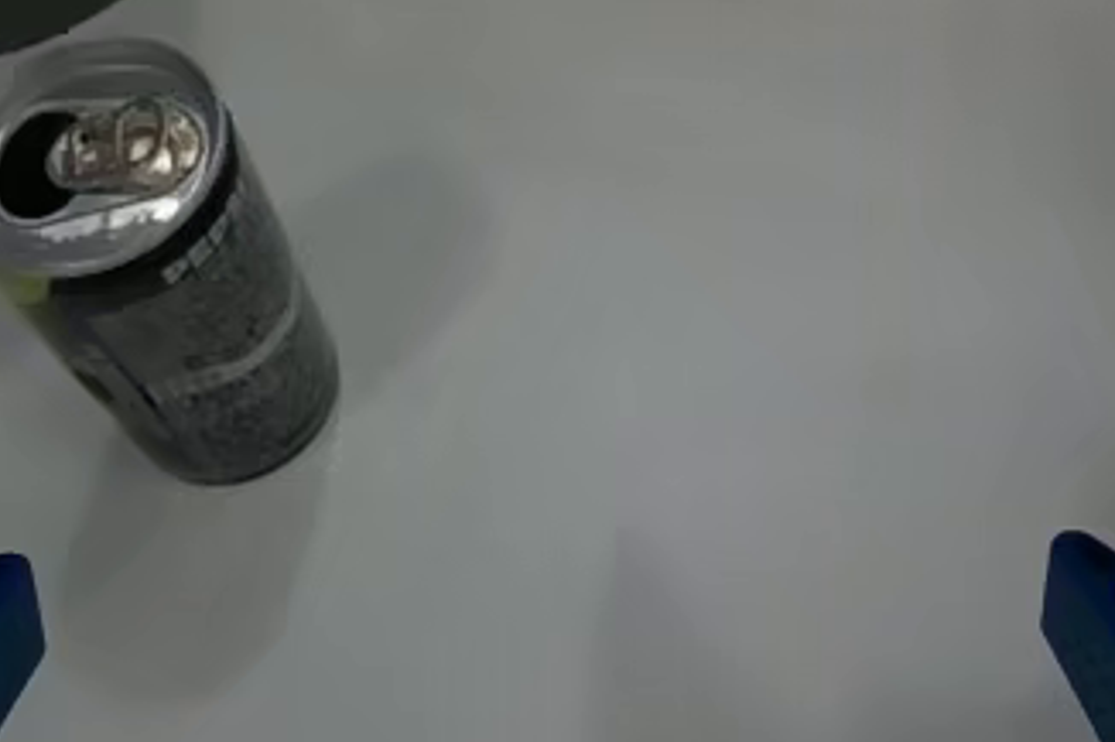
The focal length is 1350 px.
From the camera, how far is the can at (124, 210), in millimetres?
238 millimetres.
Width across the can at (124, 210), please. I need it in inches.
1.9 inches.
